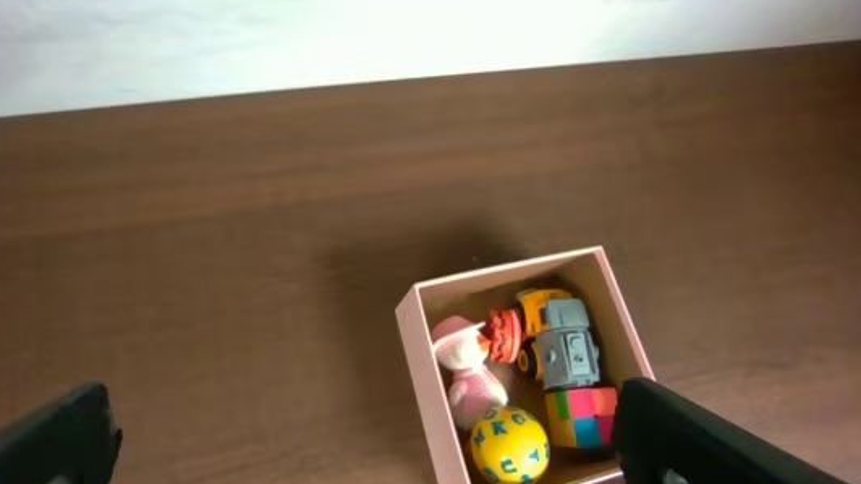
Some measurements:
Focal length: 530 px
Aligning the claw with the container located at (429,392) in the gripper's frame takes 2.1 in to the right and 10.5 in down.
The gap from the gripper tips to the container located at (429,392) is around 15.4 in.
